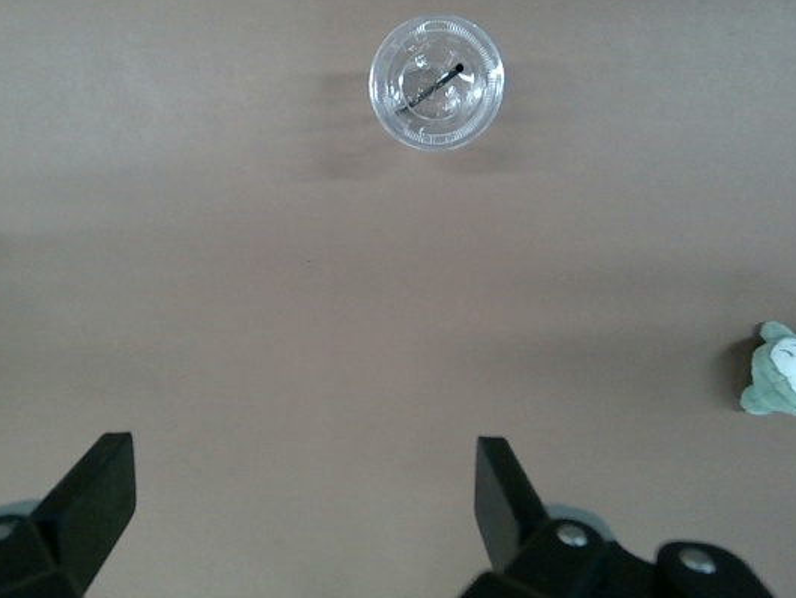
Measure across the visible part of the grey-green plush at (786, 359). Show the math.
Real size: about 8.1 cm
Opposite edges: (783, 413), (788, 329)
Size in pixels = sqrt((788 - 783)^2 + (413 - 329)^2) = 84 px
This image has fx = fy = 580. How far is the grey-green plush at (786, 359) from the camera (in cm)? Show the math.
Distance = focal length * real size / size in pixels = 580 * 8.1 / 84 = 55.9 cm
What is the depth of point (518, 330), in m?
0.593
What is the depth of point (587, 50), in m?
0.548
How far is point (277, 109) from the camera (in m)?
0.574
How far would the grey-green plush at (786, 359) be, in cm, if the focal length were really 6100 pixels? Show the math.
Distance = focal length * real size / size in pixels = 6100 * 8.1 / 84 = 588.2 cm
